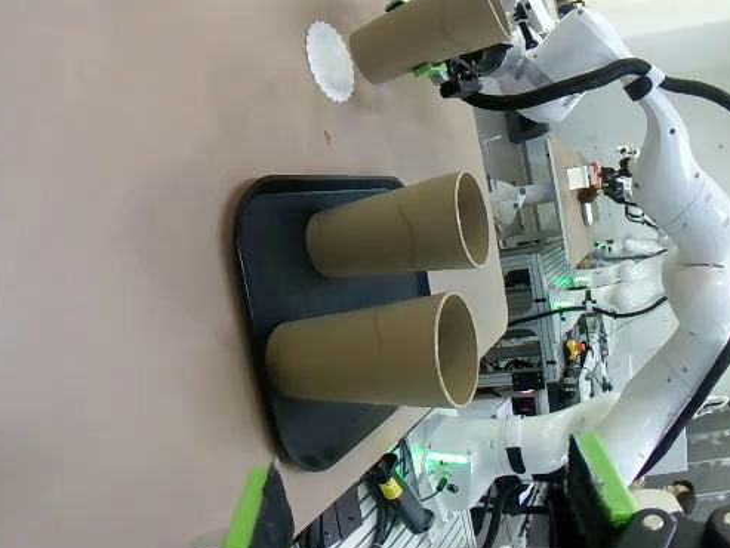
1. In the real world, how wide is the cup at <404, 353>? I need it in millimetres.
70 millimetres.
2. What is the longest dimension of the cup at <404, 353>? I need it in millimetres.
169 millimetres.
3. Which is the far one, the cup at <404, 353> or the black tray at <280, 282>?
The black tray.
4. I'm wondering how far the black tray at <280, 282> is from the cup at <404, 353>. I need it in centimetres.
15.4 centimetres.
